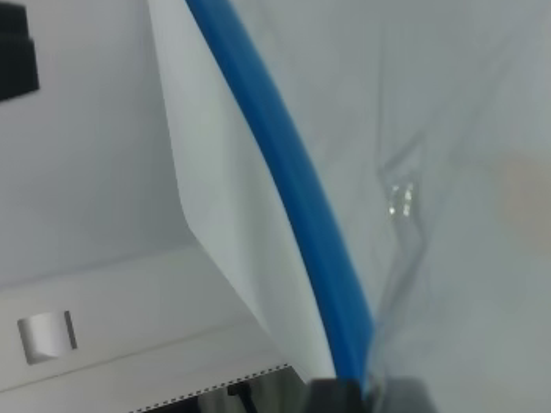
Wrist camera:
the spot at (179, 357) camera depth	119 centimeters
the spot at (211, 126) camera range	60 centimeters
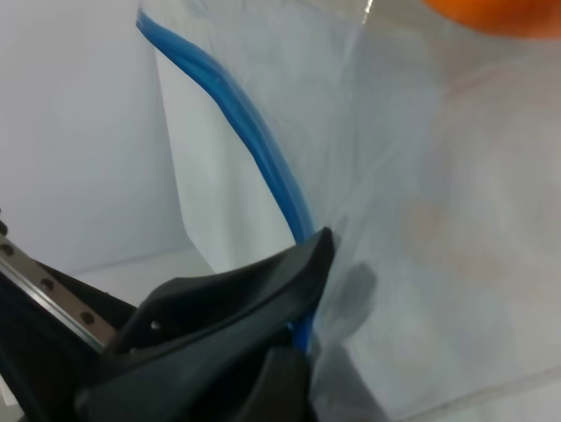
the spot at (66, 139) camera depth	69 centimeters
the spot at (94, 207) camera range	73 centimeters
